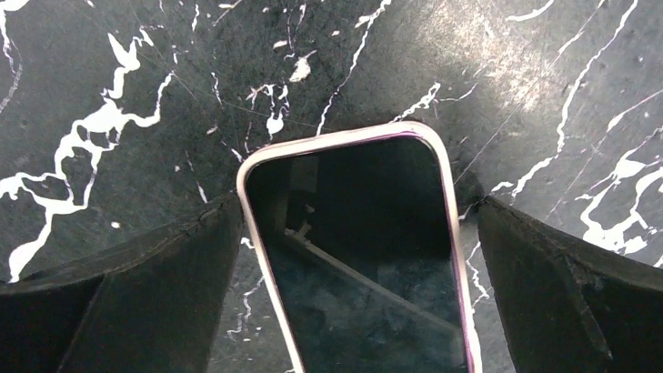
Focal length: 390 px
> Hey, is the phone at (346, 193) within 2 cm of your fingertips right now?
Yep.
